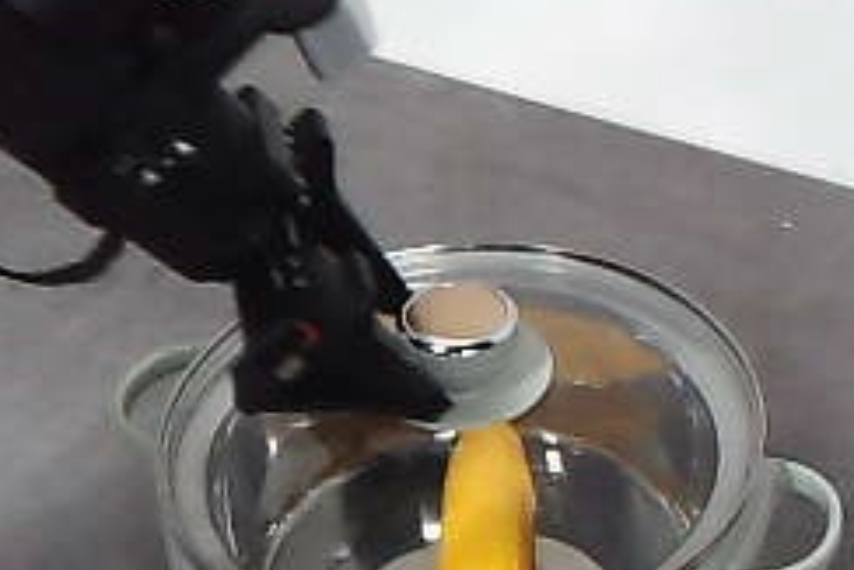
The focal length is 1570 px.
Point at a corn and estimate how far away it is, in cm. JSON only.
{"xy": [491, 529], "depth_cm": 63.9}
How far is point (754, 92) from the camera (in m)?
0.986
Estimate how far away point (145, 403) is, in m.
0.684
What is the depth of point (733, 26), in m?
0.965
